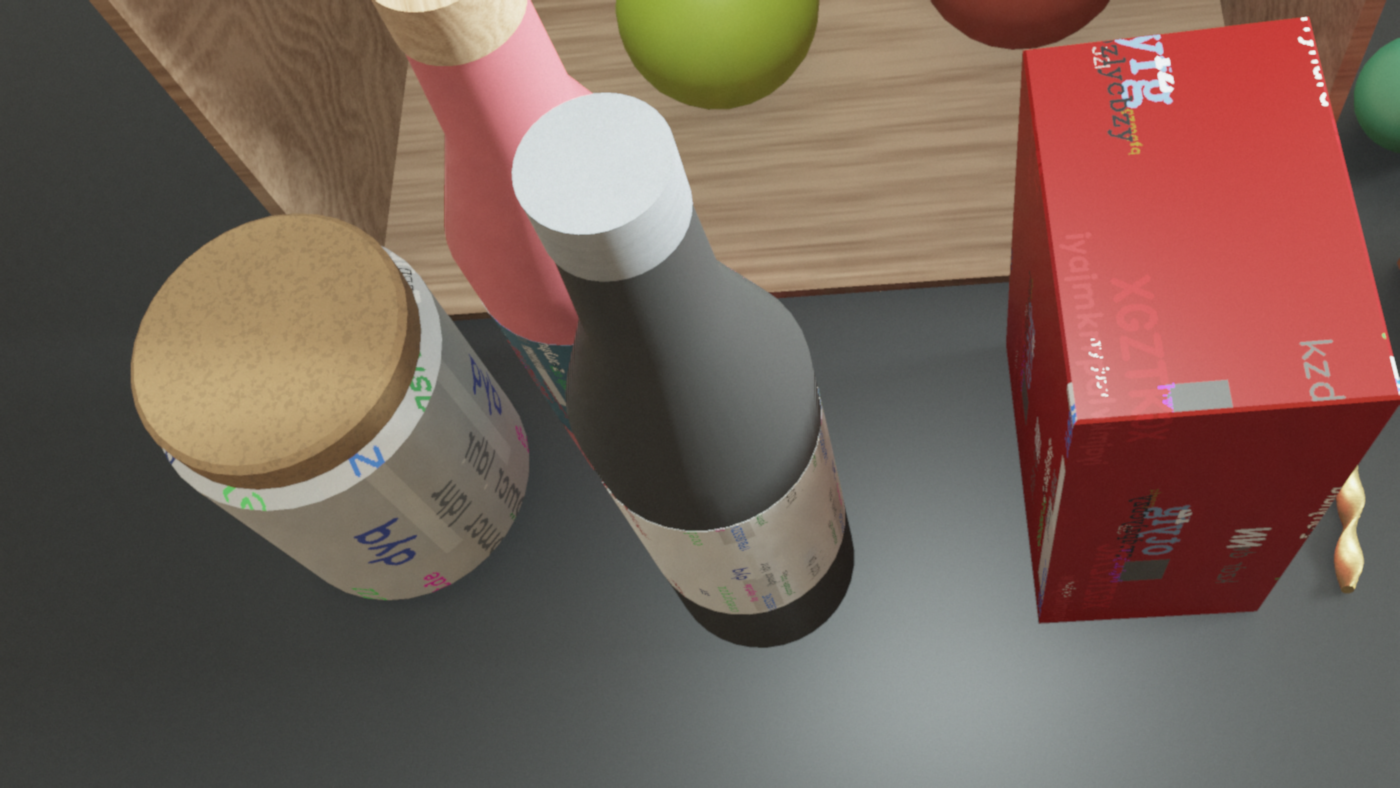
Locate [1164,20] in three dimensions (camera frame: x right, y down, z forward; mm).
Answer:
(171, -137, 508)

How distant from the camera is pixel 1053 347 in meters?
0.32

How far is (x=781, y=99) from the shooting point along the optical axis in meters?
0.52

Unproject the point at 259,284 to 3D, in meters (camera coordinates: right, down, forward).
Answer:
(-0.125, -0.031, 0.393)

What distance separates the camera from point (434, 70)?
0.947ft

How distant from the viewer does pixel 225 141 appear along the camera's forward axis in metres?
0.41

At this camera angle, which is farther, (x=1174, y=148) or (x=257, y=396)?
(x=257, y=396)

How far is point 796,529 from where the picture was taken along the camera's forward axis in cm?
36.1

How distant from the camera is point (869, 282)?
484 mm

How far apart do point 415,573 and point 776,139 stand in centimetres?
20.7

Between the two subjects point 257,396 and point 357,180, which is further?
point 357,180

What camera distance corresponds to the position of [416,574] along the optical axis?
447 millimetres

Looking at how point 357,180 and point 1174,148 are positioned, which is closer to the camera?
point 1174,148

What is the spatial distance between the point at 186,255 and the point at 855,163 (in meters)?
0.27

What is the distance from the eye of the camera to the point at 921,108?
0.51m

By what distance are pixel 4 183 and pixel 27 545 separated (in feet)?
0.55

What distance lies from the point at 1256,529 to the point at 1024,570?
0.10 m

